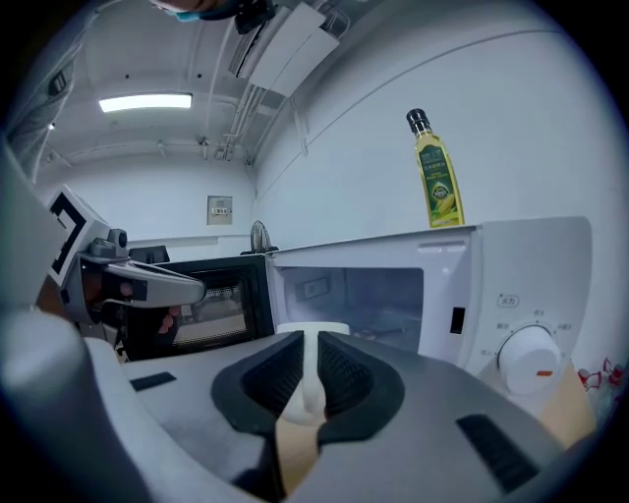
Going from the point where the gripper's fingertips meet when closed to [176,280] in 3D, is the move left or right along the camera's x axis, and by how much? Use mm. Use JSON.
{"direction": "left", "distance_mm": 126}

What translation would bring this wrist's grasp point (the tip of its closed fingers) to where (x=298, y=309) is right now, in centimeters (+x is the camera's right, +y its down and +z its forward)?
(-3.6, 8.9, 27.8)

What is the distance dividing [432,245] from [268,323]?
0.335 m

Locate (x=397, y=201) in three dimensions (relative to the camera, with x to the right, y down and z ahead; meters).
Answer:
(0.462, -0.306, 0.735)

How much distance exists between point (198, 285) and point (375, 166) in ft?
3.366

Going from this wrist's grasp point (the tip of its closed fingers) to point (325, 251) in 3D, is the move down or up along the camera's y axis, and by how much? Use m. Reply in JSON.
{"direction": "up", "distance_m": 0.061}

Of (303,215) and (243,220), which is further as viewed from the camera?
(243,220)

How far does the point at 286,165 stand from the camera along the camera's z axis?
1631mm

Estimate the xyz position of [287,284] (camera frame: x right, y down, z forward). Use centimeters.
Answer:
(-6.4, 6.6, 34.9)

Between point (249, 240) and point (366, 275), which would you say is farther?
point (249, 240)

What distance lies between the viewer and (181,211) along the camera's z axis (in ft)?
6.147

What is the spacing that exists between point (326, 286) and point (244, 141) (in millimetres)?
2871

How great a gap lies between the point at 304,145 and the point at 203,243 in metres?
2.093

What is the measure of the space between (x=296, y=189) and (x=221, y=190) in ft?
5.543

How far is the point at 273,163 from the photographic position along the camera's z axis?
1.911 meters

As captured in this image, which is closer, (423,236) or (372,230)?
(423,236)

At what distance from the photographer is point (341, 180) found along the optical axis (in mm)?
1028

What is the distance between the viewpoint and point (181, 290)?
0.116 m

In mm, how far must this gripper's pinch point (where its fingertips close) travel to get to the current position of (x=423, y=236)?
120

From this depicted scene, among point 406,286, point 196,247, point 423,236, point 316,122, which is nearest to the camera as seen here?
point 423,236

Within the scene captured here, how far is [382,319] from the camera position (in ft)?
1.191

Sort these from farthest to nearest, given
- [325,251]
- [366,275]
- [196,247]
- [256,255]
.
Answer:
[196,247] > [366,275] > [256,255] > [325,251]

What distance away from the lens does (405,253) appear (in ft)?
0.393

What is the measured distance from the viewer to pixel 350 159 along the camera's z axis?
942mm

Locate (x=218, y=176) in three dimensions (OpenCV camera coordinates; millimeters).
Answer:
(-1715, -1449, 2208)

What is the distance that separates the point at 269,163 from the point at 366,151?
172.6 centimetres

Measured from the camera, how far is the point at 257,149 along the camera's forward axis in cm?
222.6
